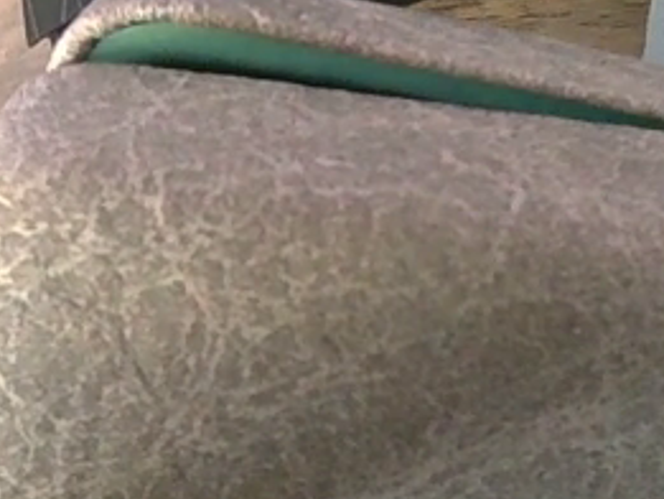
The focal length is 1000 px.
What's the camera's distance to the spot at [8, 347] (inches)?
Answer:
approximately 2.4 in
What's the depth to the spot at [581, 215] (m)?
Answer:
approximately 0.063 m
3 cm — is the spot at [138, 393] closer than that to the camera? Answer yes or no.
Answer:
no
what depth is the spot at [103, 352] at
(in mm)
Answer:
approximately 63 mm
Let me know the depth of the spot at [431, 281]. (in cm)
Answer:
approximately 6.1 cm
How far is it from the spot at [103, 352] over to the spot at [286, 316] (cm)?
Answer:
approximately 1.2 cm
